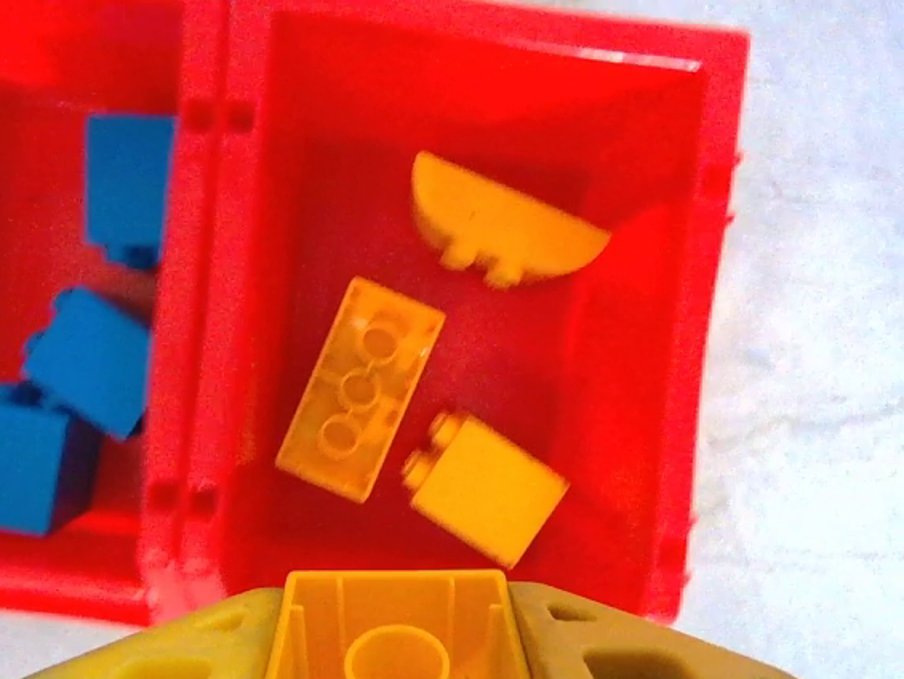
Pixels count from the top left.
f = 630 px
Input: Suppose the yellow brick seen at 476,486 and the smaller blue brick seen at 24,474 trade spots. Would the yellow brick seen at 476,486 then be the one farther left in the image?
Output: Yes.
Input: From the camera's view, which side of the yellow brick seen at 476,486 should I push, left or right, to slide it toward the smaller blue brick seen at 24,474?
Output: Right.
